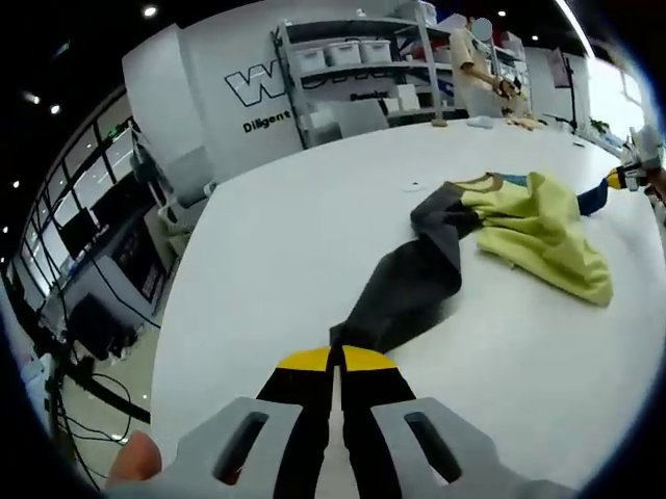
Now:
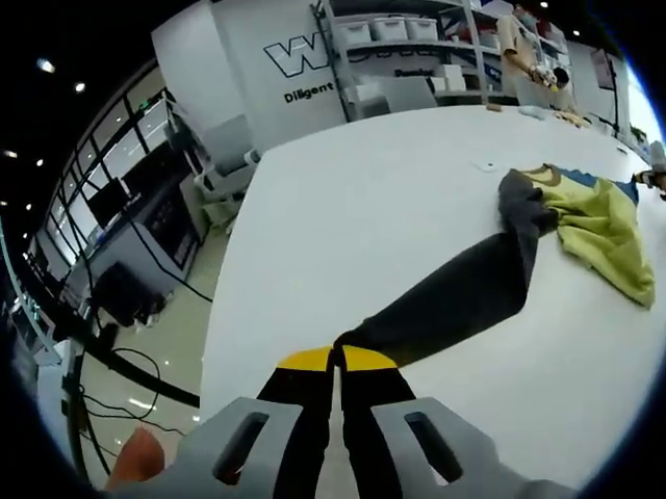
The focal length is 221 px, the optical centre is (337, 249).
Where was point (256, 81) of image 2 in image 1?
[216, 111]
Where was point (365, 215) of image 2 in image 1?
[284, 247]
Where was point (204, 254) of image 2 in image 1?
[169, 285]
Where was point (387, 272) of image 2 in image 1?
[293, 298]
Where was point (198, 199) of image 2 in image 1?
[162, 231]
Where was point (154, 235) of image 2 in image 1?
[122, 268]
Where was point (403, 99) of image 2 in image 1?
[355, 123]
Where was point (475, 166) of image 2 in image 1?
[399, 187]
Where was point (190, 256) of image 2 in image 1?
[158, 288]
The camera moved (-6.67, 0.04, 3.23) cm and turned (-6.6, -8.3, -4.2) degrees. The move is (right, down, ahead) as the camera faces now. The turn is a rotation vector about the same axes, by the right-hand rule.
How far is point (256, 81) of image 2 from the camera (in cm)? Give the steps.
Match in image 1: (216, 111)
Lens distortion: too large to triangulate
Depth ≈ 168.7 cm
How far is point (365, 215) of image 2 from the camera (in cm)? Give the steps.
Match in image 1: (284, 247)
Lens distortion: small
Corrected for the turn = (284, 247) rotated by (6.6, 8.3, 4.2) degrees = (318, 219)
Shift in x = 318 - 365 = -47 px
Pixels from centre = 318 - 337 = -19 px
Depth = (focal length · move right - pixels from centre · move ahead) / shift = (221 · (-6.67) - (-19) · 3.23) / (-47) = (-1474.07 - (-61.37)) / (-47) = -1412.7 / (-47) = 30.1 cm
